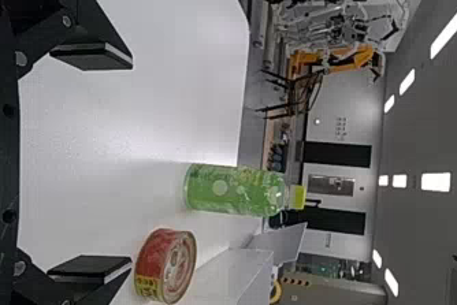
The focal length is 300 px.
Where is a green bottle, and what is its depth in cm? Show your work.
Location: (225, 189)
Endpoints: (243, 213), (247, 167)
Span in the image = sqrt((247 - 243)^2 + (213 - 167)^2) = 46 px
Actual span: about 5.9 cm
Distance = focal length * actual span / span in the image = 300 * 5.9 / 46 = 38.5 cm
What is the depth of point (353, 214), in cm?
1067.7
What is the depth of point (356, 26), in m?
3.72
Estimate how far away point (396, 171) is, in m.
7.95
